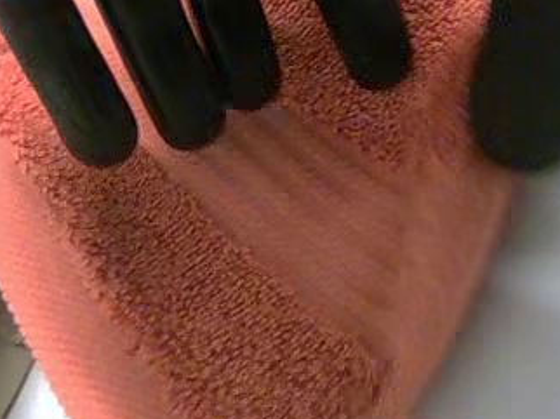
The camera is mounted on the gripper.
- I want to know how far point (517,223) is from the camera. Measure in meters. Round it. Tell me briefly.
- Depth: 0.11 meters.
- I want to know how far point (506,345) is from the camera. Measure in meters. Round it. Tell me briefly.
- 0.10 meters or so.
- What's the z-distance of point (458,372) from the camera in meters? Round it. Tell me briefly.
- Approximately 0.10 meters.
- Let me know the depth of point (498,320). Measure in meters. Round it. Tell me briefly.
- Somewhere near 0.10 meters.
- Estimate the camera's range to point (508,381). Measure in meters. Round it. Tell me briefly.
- Roughly 0.10 meters.
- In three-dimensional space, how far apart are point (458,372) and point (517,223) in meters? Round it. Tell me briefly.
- They're about 0.03 meters apart.
